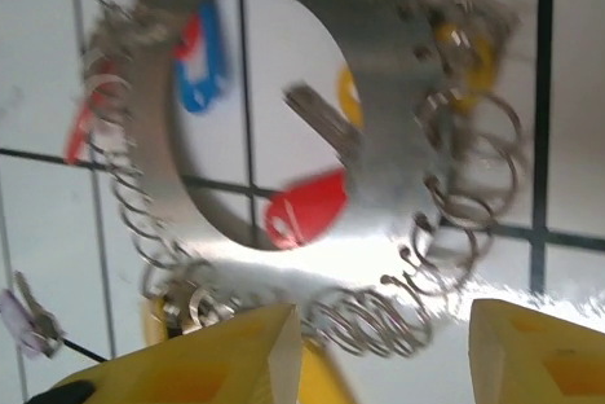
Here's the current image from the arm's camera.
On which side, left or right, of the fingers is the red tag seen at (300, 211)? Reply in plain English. Aligning the TCP with the red tag seen at (300, 211) requires a shift to the left.
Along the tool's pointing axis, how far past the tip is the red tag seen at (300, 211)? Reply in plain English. Depth-wise, along the approach, the red tag seen at (300, 211) lies in front of the fingers by 0.070 meters.
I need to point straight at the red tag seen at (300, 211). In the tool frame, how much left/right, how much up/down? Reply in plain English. In gripper coordinates, pointing the fingers straight at the red tag seen at (300, 211) calls for a shift of 0.026 meters left and 0.023 meters down.
